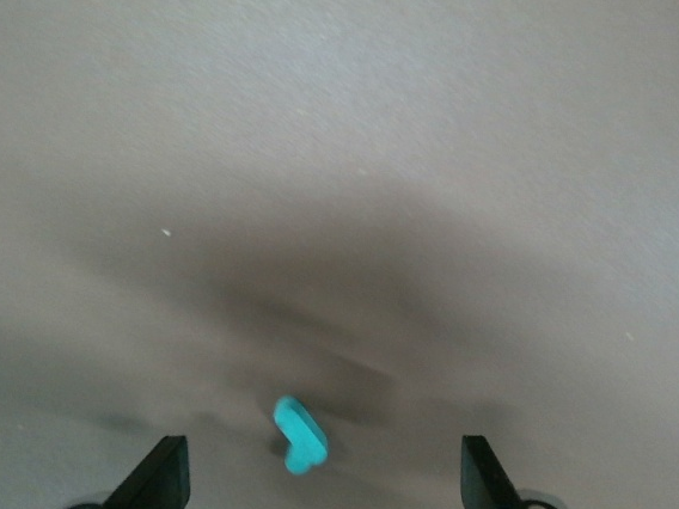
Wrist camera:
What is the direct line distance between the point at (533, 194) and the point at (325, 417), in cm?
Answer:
10.8cm.
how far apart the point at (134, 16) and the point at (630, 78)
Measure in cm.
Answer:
15.3cm.
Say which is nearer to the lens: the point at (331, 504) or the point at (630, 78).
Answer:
The point at (630, 78).
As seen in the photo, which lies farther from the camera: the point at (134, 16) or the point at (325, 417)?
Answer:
The point at (325, 417).
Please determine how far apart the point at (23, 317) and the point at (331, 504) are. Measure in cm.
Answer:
13.1cm.
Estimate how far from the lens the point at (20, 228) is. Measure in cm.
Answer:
15.3cm.
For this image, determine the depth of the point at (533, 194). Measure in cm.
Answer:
15.2cm.
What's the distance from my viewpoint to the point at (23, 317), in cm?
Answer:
15.9cm.
